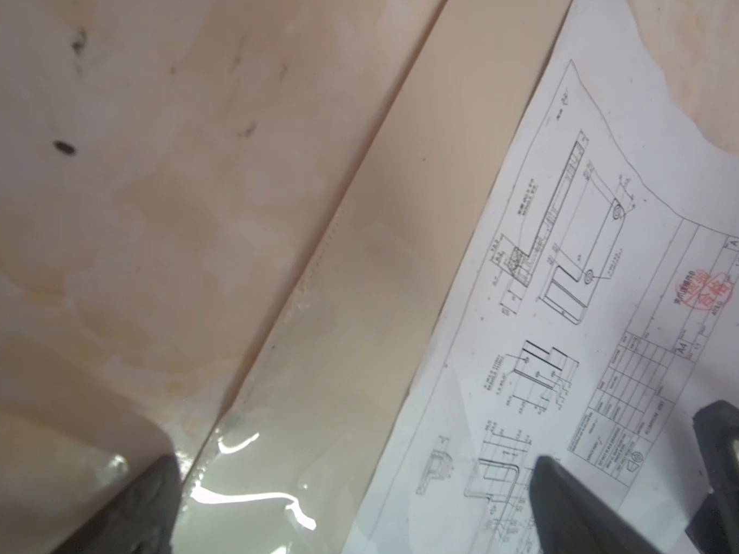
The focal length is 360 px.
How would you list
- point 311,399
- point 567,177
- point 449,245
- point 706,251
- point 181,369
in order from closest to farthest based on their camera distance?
point 181,369, point 311,399, point 449,245, point 567,177, point 706,251

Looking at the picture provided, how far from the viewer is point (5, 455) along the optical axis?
75 mm

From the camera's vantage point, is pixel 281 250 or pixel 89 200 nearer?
pixel 89 200

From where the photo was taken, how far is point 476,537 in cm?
19.1

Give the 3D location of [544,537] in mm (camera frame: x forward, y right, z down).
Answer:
(91, 42, 59)

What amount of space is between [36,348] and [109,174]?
0.038 m

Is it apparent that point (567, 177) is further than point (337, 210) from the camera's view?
Yes

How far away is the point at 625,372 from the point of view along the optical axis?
23.2 cm

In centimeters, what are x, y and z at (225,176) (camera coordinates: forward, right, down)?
(8.9, -3.6, -2.3)

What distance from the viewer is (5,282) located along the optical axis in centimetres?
7.0

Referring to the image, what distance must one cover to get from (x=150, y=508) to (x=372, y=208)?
0.298ft

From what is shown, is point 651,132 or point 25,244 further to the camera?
point 651,132

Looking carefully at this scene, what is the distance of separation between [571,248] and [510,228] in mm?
49

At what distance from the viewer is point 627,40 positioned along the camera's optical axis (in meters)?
0.173

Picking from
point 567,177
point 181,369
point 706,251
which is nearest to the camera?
point 181,369

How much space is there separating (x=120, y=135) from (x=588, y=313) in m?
0.218

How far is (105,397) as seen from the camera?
0.084 m

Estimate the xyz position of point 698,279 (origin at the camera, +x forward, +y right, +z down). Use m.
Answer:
(0.246, 0.213, 0.001)

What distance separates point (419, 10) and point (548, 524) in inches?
5.28

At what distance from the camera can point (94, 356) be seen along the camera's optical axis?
0.081 meters

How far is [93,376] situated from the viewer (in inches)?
3.21

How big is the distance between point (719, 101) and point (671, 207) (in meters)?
0.090

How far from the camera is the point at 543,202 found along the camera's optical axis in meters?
0.162
